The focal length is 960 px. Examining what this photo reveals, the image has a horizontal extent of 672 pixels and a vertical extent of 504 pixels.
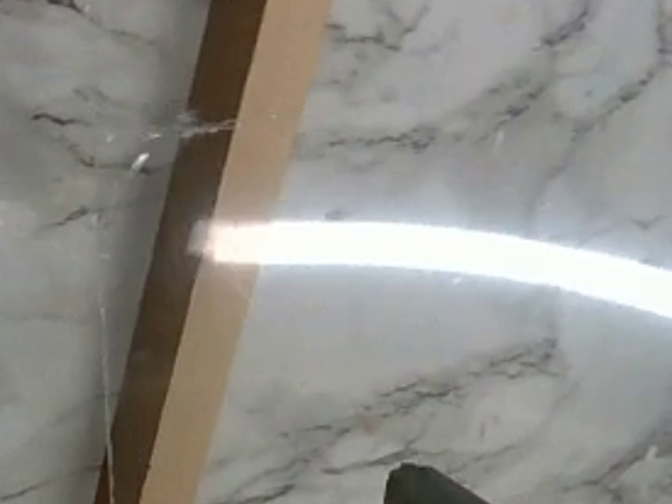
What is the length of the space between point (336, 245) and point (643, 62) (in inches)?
4.09

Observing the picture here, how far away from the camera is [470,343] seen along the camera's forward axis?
284 millimetres

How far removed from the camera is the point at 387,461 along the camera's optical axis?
0.283m

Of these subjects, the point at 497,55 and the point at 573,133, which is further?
the point at 573,133

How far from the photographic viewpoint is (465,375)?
0.289m

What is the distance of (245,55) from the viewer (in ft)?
0.616

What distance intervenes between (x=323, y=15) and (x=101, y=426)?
0.104 meters

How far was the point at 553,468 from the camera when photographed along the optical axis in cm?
33.4

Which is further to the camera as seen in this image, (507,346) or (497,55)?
(507,346)

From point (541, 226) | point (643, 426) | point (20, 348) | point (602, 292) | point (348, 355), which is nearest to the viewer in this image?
point (20, 348)

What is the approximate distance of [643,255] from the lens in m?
0.315

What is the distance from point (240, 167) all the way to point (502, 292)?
116 mm

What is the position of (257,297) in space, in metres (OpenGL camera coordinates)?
(-0.019, -0.011, -0.233)

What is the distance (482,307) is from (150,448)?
0.376 feet

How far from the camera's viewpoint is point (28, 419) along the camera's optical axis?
0.207m

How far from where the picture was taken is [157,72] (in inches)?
7.73

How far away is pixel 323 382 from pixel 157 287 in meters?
0.066

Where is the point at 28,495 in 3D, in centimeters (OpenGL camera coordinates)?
(-7.2, -5.7, -21.4)

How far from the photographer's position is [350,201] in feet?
0.782

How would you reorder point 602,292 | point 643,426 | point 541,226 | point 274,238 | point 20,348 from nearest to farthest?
point 20,348 → point 274,238 → point 541,226 → point 602,292 → point 643,426

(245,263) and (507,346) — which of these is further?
(507,346)

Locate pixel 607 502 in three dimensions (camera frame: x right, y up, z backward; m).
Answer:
(0.100, -0.093, -0.364)

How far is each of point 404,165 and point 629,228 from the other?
3.74 inches
